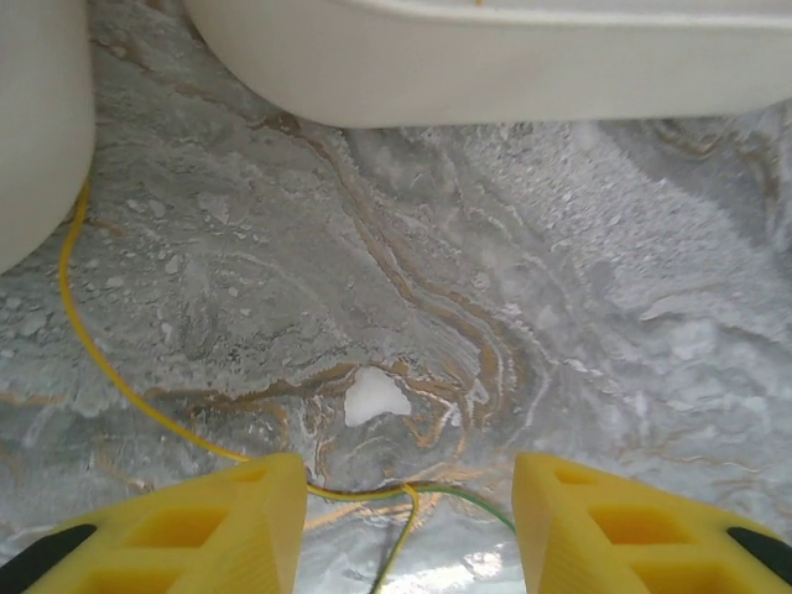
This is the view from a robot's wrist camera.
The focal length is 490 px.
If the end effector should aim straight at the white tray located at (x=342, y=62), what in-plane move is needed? left: 1.5 centimetres and up: 7.3 centimetres
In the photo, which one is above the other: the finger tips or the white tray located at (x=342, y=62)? the white tray located at (x=342, y=62)
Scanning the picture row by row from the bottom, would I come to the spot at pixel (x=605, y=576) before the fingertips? yes
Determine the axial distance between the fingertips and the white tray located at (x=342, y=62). 4.7 centimetres
